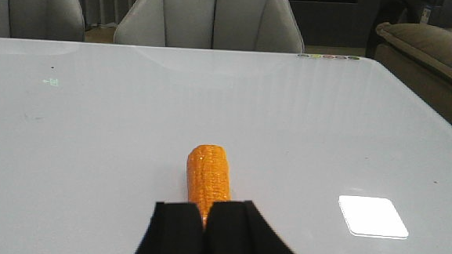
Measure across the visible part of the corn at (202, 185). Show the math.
Physical size ≈ 3.9 cm
Edge pixels: (187, 186), (229, 184)
Size in the image = sqrt((229 - 187)^2 + (186 - 184)^2) = 42 px
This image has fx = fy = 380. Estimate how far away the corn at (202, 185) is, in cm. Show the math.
Depth = focal length * physical size / size in the image = 380 * 3.9 / 42 = 35.3 cm
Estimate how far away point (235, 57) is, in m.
0.84
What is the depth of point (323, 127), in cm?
56.3
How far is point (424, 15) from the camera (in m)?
1.70
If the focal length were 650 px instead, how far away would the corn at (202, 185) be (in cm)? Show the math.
Depth = focal length * physical size / size in the image = 650 * 3.9 / 42 = 60.4 cm
